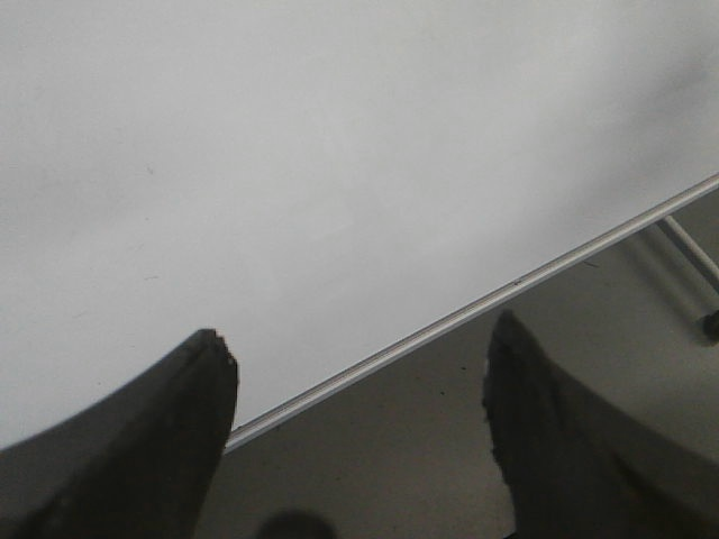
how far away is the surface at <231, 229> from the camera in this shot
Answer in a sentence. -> The surface at <231, 229> sits about 36 cm away.
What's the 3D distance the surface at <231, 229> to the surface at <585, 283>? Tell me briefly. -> Around 107 cm, point to point.
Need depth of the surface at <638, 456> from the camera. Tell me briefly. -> Roughly 7 cm from the viewpoint.
